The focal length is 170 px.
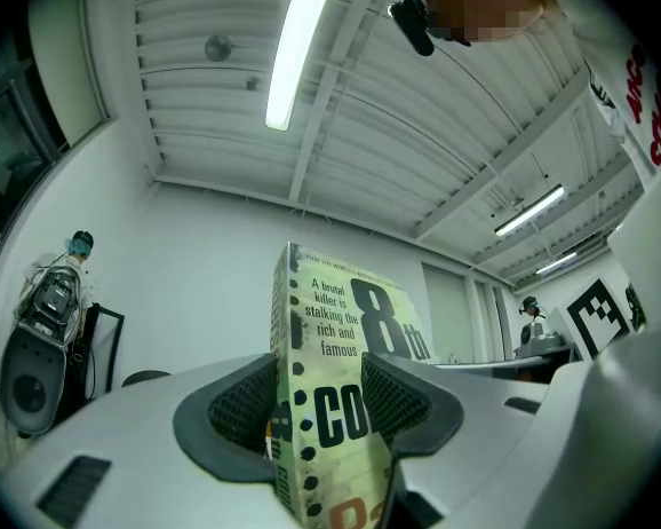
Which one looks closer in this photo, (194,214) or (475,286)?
(194,214)

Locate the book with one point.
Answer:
[334,360]

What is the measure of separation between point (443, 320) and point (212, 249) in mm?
3570

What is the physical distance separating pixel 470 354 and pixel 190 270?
181.81 inches

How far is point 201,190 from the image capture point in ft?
6.272

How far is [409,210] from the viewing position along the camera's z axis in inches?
92.93

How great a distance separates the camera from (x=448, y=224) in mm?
2537

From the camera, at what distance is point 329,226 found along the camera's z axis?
7.786ft

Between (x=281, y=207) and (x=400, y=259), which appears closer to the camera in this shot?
(x=281, y=207)

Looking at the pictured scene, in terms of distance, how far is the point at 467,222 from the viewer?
2.431m

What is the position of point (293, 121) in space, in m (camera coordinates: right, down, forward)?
(-0.343, -1.385, 1.402)

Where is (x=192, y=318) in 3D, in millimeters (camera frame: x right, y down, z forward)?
(-1288, 504, 1316)

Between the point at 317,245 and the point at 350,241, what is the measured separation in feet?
1.663

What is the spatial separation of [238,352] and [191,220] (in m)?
1.604

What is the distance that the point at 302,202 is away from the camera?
211.1cm

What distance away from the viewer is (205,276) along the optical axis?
1.522 m

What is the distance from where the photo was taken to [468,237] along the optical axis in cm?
275.0

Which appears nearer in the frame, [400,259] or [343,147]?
[343,147]
